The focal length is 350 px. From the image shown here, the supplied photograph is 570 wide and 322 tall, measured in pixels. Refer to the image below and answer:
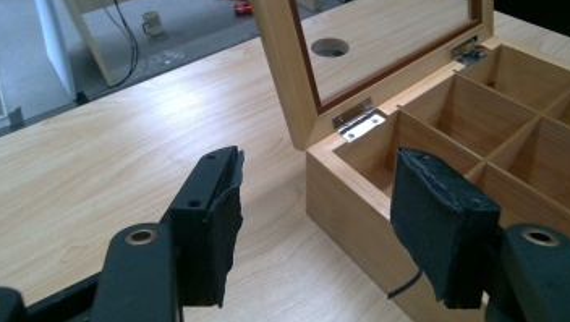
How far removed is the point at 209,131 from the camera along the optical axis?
357mm

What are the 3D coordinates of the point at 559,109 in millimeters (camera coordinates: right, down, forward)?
(212, -40, 267)

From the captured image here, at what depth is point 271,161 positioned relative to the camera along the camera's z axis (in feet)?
1.066

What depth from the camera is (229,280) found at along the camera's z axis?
0.250m

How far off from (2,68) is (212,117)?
191.5 cm

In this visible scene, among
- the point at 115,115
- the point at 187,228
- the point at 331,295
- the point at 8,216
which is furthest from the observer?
the point at 115,115

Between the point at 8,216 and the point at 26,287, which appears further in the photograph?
the point at 8,216

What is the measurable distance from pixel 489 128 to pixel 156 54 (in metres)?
1.732

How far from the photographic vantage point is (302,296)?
0.239 metres

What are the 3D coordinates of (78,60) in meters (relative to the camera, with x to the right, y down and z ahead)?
(-1.022, -0.498, 1.726)

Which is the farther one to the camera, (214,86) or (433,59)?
(214,86)

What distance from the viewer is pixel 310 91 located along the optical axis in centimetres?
22.3

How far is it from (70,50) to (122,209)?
188.4 cm

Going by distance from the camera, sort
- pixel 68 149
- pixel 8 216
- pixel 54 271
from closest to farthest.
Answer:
pixel 54 271 → pixel 8 216 → pixel 68 149

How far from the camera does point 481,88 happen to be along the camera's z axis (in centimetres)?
26.9

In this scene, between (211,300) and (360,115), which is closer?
(211,300)

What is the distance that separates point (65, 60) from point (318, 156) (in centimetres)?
155.4

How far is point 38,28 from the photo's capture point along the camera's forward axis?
199.6cm

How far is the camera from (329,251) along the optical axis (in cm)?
26.1

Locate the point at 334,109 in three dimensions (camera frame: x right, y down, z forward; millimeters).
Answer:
(34, -35, 238)

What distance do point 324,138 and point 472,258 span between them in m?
0.169

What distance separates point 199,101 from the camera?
0.393 m
